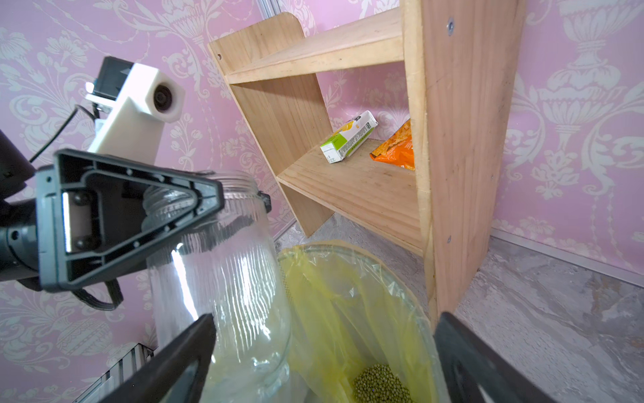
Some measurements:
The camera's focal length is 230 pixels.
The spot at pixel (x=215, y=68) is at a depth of 553 mm.
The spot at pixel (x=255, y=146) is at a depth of 670 mm.
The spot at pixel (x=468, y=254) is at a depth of 361 mm.
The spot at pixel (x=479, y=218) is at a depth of 348 mm.
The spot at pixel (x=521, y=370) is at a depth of 329 mm.
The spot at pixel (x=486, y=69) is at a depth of 215 mm.
